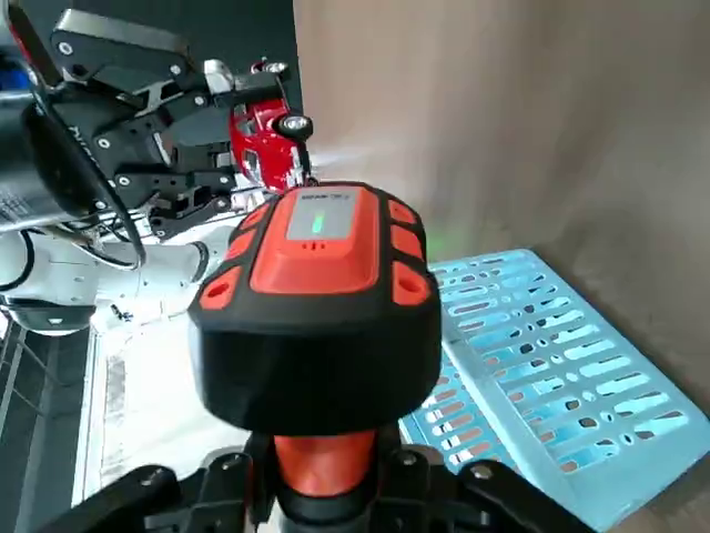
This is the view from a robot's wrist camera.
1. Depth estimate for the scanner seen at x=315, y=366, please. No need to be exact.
roughly 10cm
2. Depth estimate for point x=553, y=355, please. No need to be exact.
roughly 34cm
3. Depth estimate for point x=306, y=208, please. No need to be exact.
roughly 14cm
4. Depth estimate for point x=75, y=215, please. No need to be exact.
roughly 28cm
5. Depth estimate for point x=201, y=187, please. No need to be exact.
roughly 33cm
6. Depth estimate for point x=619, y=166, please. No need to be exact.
roughly 36cm
